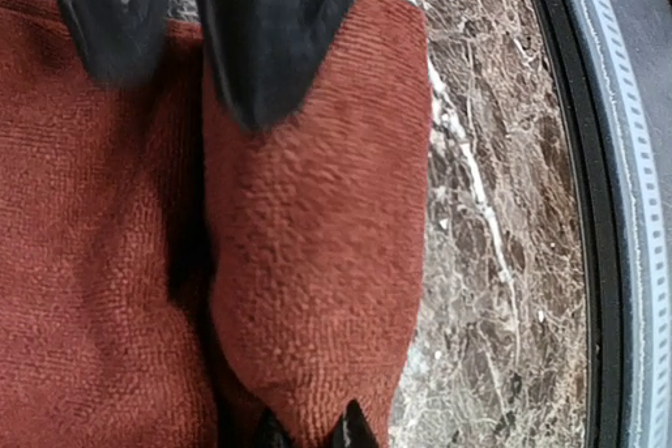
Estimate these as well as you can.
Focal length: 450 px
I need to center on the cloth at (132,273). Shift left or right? Left.
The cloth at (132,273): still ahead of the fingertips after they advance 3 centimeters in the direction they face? No.
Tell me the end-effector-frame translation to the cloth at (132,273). 4.0 centimeters left; 3.1 centimeters up; 1.3 centimeters forward.
